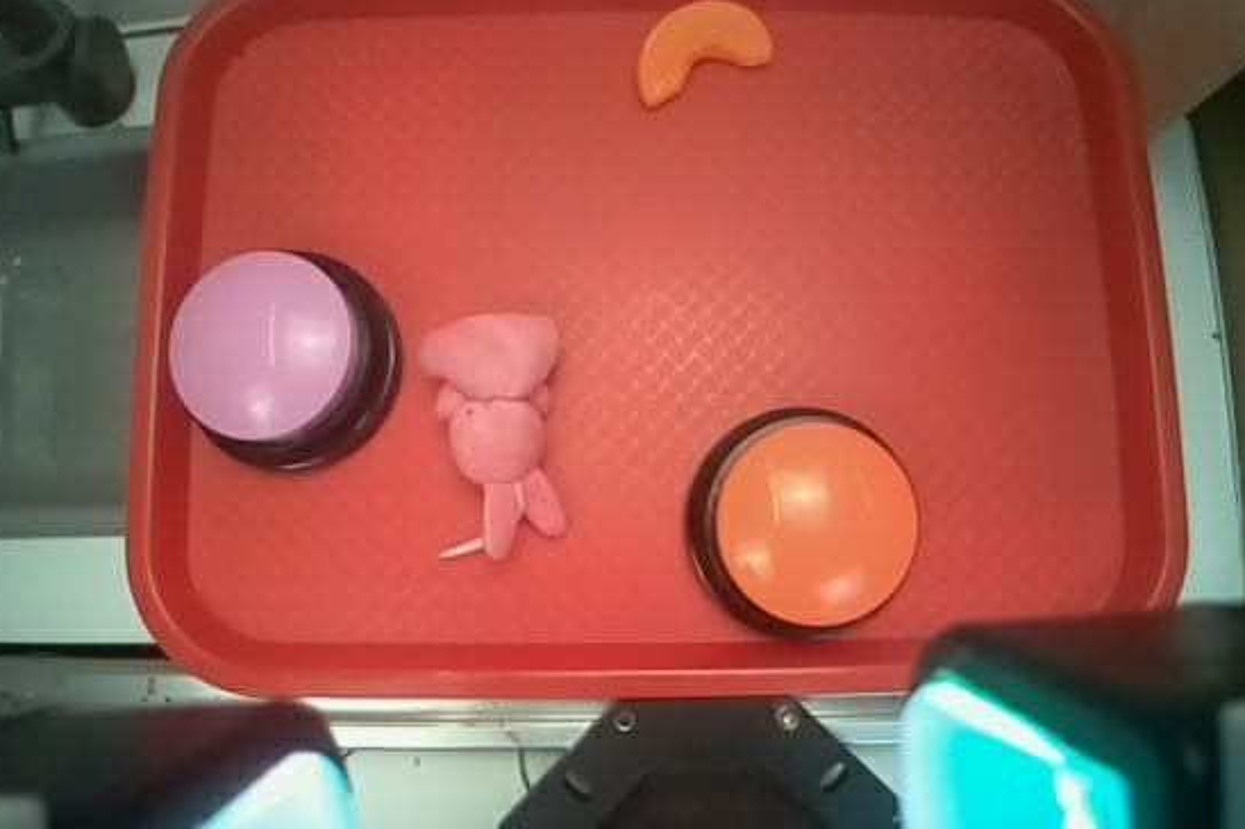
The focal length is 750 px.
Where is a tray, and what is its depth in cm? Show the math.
Location: (1016, 194)
Endpoints: (139, 325), (1168, 325)
Span in pixels = 1168 - 139 = 1029 px
True span ≈ 42.2 cm
Distance = focal length · true span / span in pixels = 750 · 42.2 / 1029 = 30.8 cm
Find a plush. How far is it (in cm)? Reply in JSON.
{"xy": [494, 425], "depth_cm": 26.9}
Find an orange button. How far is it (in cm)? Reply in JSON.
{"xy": [812, 521], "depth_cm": 26.3}
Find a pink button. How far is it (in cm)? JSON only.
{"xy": [271, 344], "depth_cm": 27.2}
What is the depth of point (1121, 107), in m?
0.31
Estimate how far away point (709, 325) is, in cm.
30.7
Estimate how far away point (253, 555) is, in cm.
29.7
